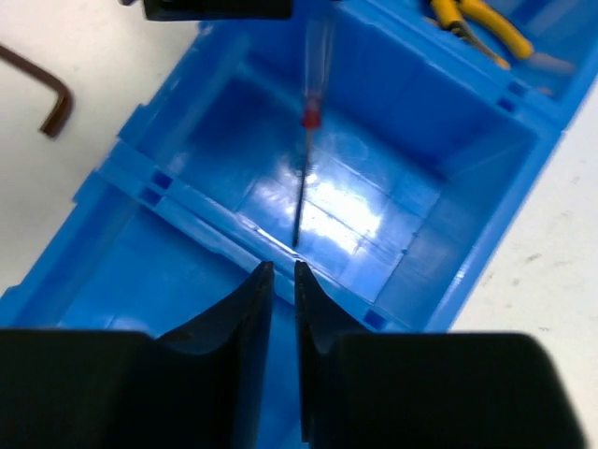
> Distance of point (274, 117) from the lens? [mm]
around 309mm
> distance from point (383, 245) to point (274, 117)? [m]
around 0.141m
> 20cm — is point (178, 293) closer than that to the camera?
no
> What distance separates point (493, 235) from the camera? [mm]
around 198mm
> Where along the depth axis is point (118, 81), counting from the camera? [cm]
around 30.7cm
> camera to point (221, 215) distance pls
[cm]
around 19.4cm
